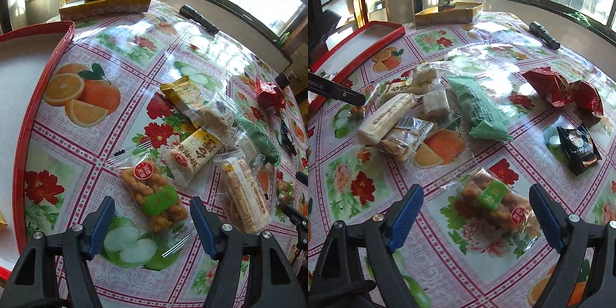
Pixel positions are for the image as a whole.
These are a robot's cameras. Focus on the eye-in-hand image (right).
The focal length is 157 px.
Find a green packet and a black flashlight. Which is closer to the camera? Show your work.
Green packet: at (480, 104), depth ≈ 17.9 cm
Black flashlight: at (545, 36), depth ≈ 39.5 cm
Compare the depths: 17.9 < 39.5
Closer: green packet
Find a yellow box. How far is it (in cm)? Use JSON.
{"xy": [449, 14], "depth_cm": 32.5}
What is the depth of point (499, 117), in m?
0.18
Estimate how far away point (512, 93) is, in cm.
23.7
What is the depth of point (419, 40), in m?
0.30
